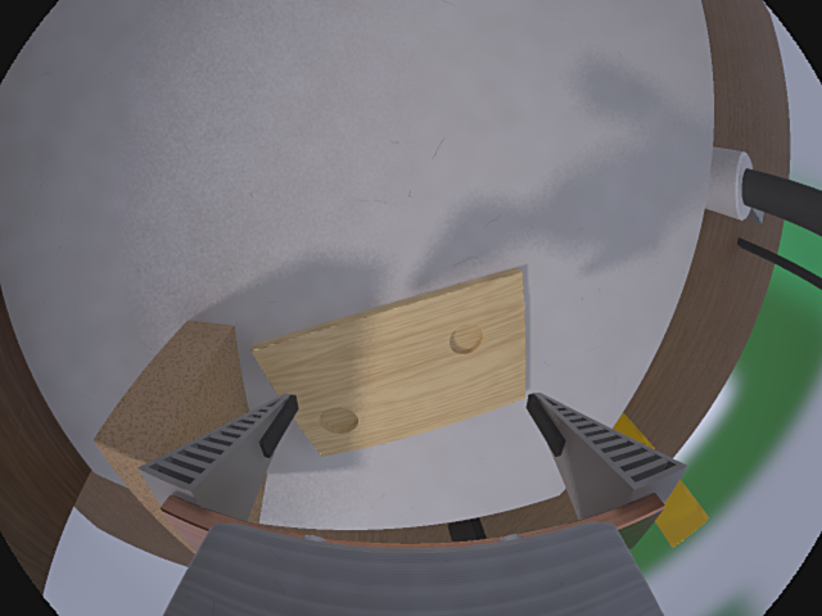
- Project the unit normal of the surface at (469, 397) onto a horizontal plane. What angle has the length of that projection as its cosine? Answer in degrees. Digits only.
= 90
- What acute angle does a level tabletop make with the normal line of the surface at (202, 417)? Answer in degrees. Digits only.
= 0
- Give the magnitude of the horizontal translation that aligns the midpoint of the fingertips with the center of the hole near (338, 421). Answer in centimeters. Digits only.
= 9
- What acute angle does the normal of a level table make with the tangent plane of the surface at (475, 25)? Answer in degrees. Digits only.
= 90
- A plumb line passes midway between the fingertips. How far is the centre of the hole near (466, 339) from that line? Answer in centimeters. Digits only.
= 5
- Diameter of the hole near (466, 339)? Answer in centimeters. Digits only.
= 2
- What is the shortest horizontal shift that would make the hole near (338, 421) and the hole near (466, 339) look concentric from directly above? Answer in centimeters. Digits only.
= 11
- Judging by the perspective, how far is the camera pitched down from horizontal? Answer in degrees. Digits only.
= 63
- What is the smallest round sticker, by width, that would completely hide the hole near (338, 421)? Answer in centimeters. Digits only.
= 3
